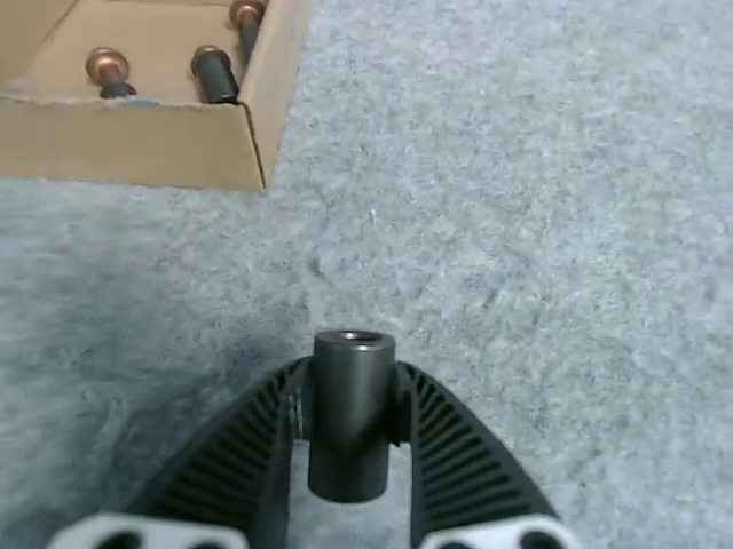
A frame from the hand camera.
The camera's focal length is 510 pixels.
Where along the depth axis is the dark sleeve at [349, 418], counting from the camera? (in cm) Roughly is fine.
The image puts the dark sleeve at [349, 418] at a depth of 12cm.

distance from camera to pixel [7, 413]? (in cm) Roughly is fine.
Pixel [7, 413] lies at roughly 18cm from the camera.

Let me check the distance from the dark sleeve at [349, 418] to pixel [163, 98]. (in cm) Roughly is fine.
Measured in 3D, the distance from the dark sleeve at [349, 418] to pixel [163, 98] is 23cm.

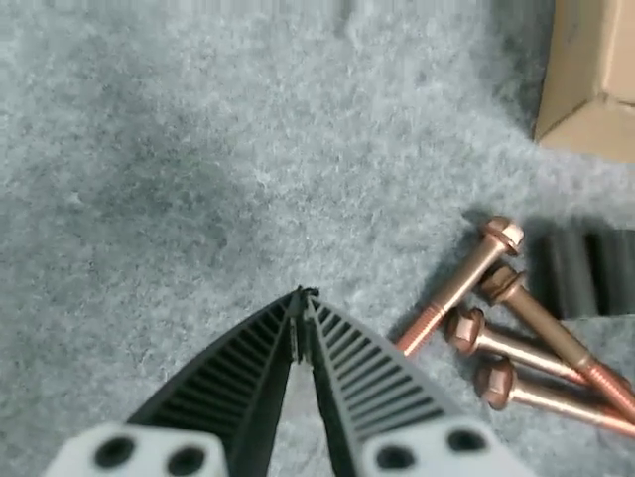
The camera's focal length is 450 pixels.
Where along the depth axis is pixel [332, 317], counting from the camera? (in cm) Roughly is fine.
The image puts pixel [332, 317] at a depth of 12cm.

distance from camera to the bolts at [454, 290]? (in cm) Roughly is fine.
The bolts at [454, 290] lie at roughly 19cm from the camera.

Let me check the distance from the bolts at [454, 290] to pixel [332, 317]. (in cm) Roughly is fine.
Measured in 3D, the distance from the bolts at [454, 290] to pixel [332, 317] is 9cm.

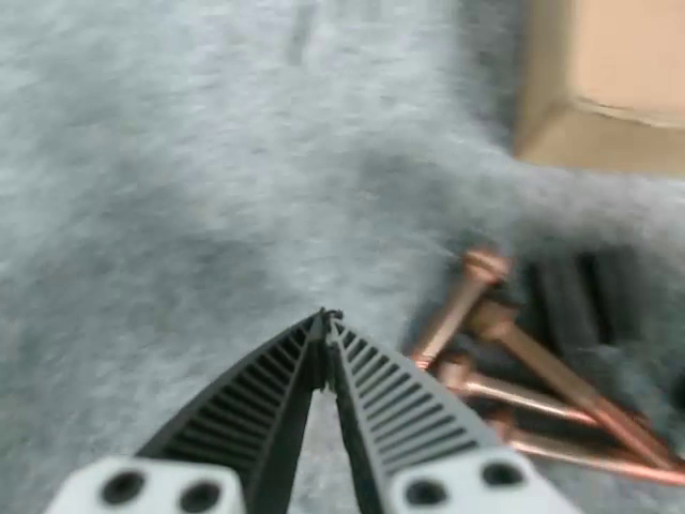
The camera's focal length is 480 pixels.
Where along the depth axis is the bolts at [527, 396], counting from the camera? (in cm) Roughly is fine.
The image puts the bolts at [527, 396] at a depth of 17cm.

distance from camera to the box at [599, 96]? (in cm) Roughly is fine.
The box at [599, 96] lies at roughly 15cm from the camera.

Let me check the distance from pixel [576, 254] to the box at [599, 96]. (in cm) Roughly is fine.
Measured in 3D, the distance from pixel [576, 254] to the box at [599, 96] is 6cm.

